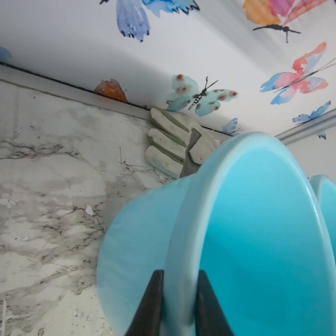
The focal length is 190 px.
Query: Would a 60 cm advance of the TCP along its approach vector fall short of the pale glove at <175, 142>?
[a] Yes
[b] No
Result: b
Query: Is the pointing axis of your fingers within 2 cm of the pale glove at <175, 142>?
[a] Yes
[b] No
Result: b
